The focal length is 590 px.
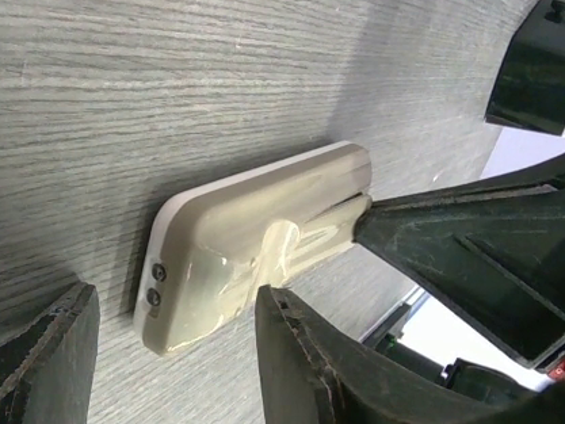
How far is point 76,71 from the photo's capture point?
11.2 cm

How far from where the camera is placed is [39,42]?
0.331ft

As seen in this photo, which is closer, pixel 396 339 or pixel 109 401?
pixel 109 401

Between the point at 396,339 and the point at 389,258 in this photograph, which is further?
the point at 396,339

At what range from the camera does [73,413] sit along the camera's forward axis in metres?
0.108

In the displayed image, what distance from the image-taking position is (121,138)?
0.131m

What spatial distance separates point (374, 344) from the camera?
22.23 inches

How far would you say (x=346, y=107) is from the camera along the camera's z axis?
9.86 inches

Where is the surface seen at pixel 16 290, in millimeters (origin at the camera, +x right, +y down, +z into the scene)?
(-58, 17, 122)

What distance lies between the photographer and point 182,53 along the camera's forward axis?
139mm

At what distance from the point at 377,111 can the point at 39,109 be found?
8.08 inches

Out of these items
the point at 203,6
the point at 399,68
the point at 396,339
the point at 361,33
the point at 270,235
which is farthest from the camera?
the point at 396,339

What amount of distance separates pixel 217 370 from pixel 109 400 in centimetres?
7.9

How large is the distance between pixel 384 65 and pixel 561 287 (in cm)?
11.7

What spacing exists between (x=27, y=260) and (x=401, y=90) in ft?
0.763

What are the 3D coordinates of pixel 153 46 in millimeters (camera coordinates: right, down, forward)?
(-29, -37, 129)

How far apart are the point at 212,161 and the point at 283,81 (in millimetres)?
39

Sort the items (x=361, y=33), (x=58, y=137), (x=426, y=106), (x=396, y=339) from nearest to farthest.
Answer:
(x=58, y=137), (x=361, y=33), (x=426, y=106), (x=396, y=339)

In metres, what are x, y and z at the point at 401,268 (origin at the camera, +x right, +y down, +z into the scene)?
(0.045, 0.022, 0.238)

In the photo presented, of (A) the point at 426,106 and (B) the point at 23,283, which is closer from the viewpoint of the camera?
(B) the point at 23,283

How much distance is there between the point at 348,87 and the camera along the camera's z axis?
0.242m

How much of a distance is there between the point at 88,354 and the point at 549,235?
16.8 centimetres

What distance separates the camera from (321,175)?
204 mm
